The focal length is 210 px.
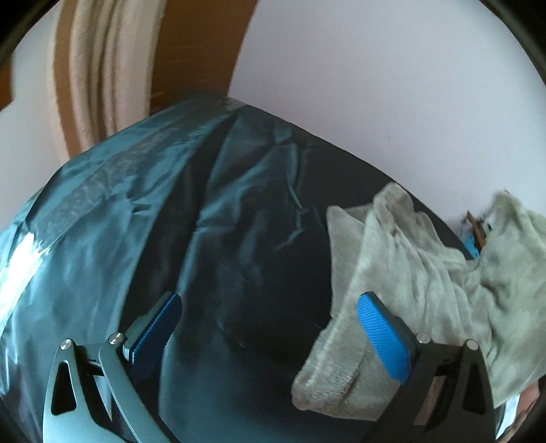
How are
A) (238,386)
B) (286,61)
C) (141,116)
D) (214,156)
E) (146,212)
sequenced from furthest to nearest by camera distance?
(286,61) → (141,116) → (214,156) → (146,212) → (238,386)

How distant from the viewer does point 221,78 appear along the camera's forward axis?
1084mm

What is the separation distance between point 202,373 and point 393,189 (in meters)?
0.287

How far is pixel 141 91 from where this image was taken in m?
0.510

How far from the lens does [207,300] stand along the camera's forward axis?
0.149 meters

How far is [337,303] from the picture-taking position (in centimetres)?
17.7

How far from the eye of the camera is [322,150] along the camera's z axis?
348mm

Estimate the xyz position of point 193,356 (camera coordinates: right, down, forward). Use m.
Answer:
(-0.056, 0.090, 0.120)

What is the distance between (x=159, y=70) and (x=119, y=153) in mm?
953

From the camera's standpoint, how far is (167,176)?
0.201 meters

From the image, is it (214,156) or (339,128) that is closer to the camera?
(214,156)

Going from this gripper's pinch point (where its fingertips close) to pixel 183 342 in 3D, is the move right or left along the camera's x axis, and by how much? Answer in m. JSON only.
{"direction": "left", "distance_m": 0.063}

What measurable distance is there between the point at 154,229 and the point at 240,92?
4.656 ft

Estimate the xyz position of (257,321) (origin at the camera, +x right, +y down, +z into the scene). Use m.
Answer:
(-0.011, 0.072, 0.152)

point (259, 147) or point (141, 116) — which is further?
point (141, 116)

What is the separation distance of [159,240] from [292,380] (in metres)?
0.158

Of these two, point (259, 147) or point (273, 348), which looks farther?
point (259, 147)

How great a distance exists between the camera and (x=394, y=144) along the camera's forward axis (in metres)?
1.007

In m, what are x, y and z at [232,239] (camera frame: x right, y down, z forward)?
(-0.036, 0.009, 0.188)

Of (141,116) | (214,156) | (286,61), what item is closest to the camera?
(214,156)

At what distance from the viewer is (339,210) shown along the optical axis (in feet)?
0.782

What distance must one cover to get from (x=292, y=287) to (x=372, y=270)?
2.81 inches

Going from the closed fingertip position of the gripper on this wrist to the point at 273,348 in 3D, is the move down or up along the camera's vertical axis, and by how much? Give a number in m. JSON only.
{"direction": "down", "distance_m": 0.057}

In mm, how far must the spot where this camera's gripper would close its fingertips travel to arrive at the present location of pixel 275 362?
68

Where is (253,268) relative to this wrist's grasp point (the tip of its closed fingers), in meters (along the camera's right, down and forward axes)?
(-0.016, -0.001, 0.048)

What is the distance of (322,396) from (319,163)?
308 mm

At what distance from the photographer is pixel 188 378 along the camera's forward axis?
0.355 feet
